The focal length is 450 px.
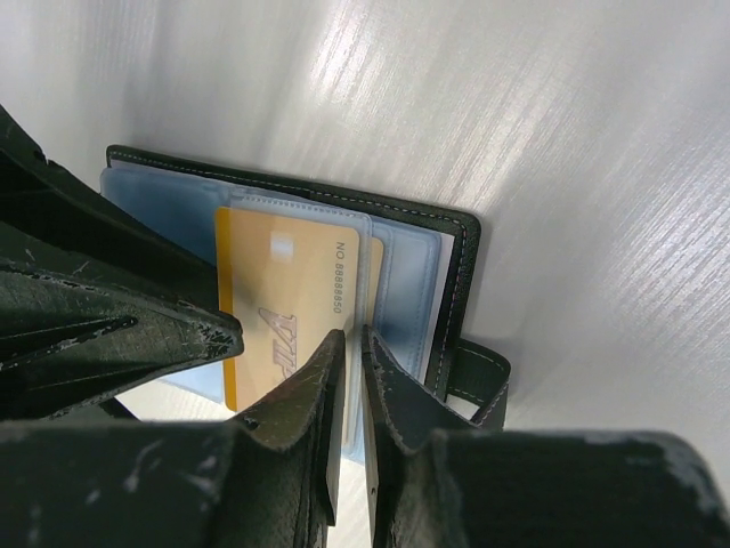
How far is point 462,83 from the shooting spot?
0.12 meters

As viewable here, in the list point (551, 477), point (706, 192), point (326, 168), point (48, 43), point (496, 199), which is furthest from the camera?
point (48, 43)

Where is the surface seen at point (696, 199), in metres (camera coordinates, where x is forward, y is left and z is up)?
(0.105, -0.079, 0.019)

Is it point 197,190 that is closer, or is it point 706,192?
point 706,192

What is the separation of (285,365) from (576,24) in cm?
13.7

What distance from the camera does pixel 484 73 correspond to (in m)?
0.12

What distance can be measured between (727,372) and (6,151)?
20.9 centimetres

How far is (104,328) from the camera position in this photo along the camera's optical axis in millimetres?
133

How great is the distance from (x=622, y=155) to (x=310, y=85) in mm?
92

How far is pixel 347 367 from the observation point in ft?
0.51

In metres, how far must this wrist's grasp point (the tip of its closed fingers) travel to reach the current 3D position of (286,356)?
0.03

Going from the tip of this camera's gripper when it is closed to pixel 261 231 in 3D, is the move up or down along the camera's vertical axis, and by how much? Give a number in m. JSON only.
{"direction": "up", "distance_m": 0.036}

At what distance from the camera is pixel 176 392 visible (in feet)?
0.73

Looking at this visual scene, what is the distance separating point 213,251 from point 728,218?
158 millimetres

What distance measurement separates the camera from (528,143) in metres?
0.12

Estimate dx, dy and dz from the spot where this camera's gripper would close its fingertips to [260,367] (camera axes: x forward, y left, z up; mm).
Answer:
(22, 36, -14)

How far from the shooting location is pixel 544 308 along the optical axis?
0.422 feet

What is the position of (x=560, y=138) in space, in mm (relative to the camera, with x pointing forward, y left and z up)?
(114, -50, 36)

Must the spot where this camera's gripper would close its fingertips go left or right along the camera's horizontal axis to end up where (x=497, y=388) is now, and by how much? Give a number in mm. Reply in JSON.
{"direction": "right", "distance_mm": 45}

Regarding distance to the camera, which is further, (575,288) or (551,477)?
(575,288)

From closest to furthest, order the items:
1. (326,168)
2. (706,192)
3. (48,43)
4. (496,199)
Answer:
(706,192), (496,199), (326,168), (48,43)

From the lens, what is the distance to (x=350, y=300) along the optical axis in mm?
147

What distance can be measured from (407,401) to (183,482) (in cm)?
6.1

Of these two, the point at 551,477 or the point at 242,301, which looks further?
the point at 242,301

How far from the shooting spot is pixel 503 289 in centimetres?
13.2

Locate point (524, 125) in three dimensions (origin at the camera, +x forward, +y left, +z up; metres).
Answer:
(0.117, -0.042, 0.040)
